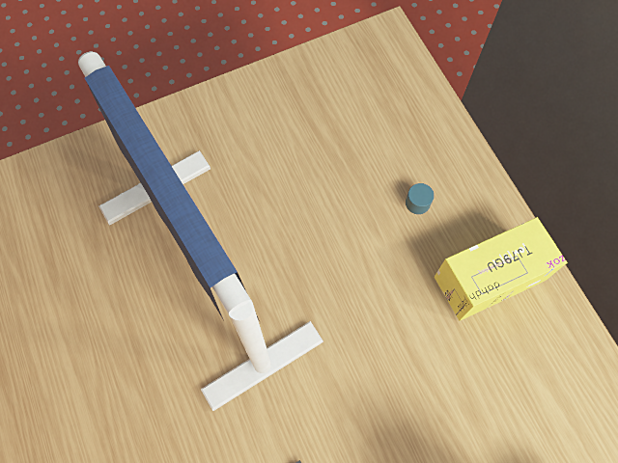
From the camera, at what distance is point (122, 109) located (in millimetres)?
575

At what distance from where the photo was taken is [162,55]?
1783mm

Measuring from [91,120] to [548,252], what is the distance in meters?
1.324

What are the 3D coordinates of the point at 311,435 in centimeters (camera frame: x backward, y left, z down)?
(-76.8, -0.3, 24.6)

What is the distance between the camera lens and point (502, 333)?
814 mm

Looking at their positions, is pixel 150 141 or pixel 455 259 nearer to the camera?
pixel 150 141

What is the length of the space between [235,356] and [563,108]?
709 millimetres

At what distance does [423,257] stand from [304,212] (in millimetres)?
170

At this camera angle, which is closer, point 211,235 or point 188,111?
point 211,235

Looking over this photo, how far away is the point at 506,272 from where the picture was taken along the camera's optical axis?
2.507 ft

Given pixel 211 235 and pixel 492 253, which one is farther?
pixel 492 253

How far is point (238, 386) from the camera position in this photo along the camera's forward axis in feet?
2.546

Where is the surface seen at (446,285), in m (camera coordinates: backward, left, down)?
(-0.808, -0.173, 0.069)

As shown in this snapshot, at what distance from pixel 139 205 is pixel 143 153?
12.65 inches

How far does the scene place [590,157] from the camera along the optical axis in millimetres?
1088

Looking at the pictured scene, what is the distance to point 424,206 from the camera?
84.8cm

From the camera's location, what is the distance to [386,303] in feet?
2.714

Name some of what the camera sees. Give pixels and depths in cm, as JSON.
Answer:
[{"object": "box", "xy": [498, 268], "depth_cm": 76.6}, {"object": "cylinder", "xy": [419, 199], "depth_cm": 85.0}]
